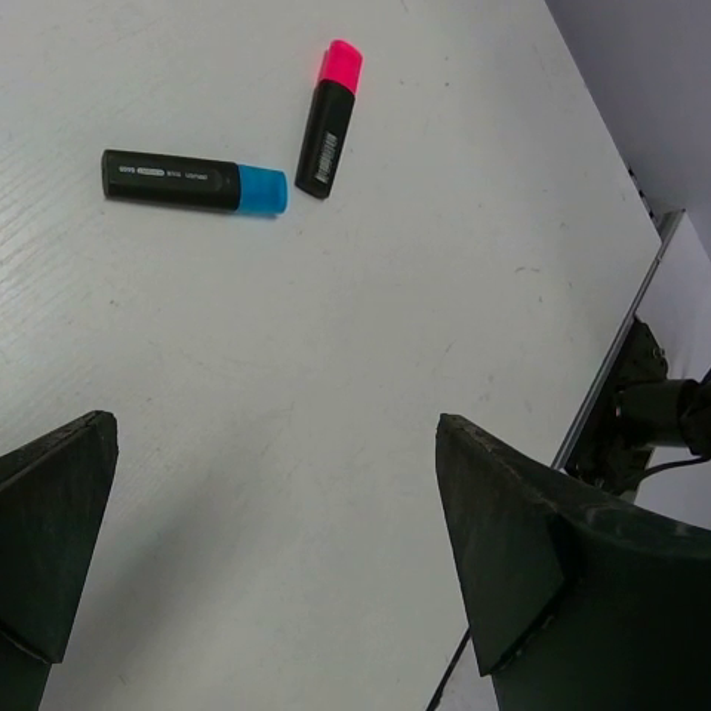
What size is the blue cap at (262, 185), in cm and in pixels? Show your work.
Physical size ≈ 2.5 cm
Endpoints: (261, 213), (264, 169)
Apparent size = √((264 − 261)² + (213 − 169)²) = 44 px
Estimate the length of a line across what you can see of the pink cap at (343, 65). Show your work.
Physical size ≈ 2.6 cm
Endpoints: (323, 60), (360, 70)
Apparent size = √((360 − 323)² + (70 − 60)²) = 38 px
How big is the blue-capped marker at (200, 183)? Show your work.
Physical size ≈ 10.5 cm
Endpoints: (102, 172), (286, 193)
Apparent size = √((286 − 102)² + (193 − 172)²) = 185 px
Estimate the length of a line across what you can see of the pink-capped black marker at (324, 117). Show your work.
Physical size ≈ 2.6 cm
Endpoints: (310, 114), (348, 123)
Apparent size = √((348 − 310)² + (123 − 114)²) = 39 px
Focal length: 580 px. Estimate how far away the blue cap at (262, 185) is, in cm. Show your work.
Depth = focal length × physical size / apparent size = 580 × 2.5 / 44 = 33.0 cm
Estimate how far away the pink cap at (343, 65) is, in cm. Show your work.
Depth = focal length × physical size / apparent size = 580 × 2.6 / 38 = 39.7 cm
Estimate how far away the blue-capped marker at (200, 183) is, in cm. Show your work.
Depth = focal length × physical size / apparent size = 580 × 10.5 / 185 = 32.9 cm
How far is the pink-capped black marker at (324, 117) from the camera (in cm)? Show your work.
Depth = focal length × physical size / apparent size = 580 × 2.6 / 39 = 38.7 cm
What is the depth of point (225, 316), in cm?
33.4
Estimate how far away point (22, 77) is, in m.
0.281
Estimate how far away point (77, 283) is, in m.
0.289
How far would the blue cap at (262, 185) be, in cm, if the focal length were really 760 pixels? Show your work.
Depth = focal length × physical size / apparent size = 760 × 2.5 / 44 = 43.2 cm
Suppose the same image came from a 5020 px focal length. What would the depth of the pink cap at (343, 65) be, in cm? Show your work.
Depth = focal length × physical size / apparent size = 5020 × 2.6 / 38 = 343.5 cm
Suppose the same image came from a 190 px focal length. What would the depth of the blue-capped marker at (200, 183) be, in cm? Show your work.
Depth = focal length × physical size / apparent size = 190 × 10.5 / 185 = 10.8 cm
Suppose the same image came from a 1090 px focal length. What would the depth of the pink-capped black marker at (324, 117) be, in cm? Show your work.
Depth = focal length × physical size / apparent size = 1090 × 2.6 / 39 = 72.7 cm
